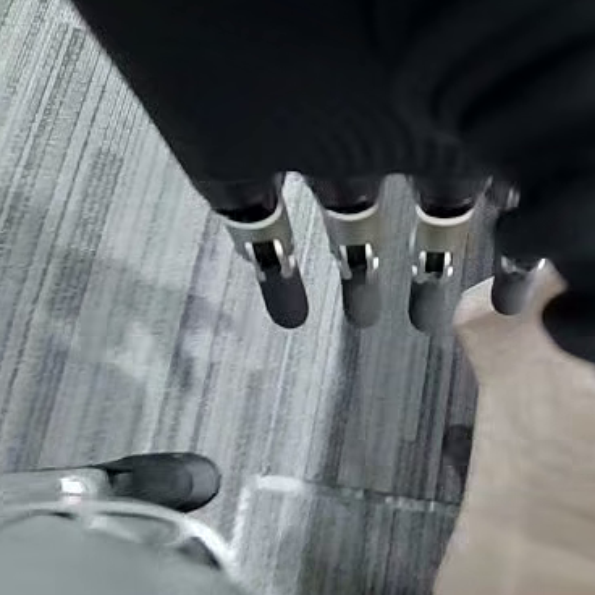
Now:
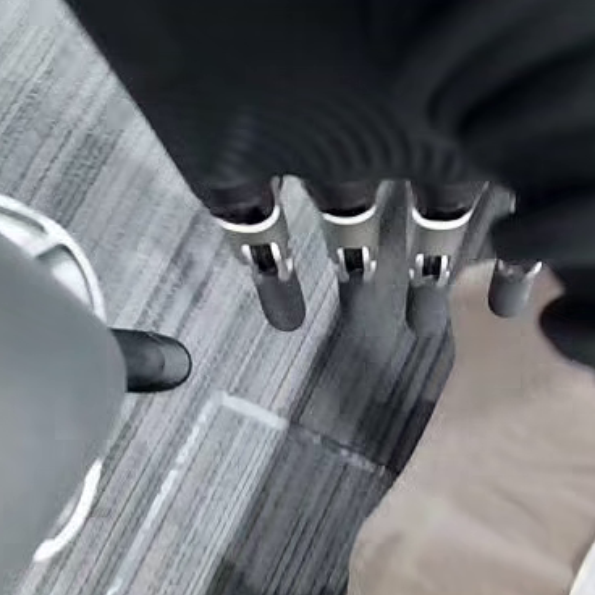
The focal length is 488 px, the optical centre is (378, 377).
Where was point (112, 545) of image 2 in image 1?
out of view
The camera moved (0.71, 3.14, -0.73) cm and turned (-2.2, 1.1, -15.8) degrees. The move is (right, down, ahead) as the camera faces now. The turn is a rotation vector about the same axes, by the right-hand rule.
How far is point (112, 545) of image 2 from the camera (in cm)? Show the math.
Same point in image 1: out of view, so can't triangulate
Depth by eye ≈ 56.7 cm
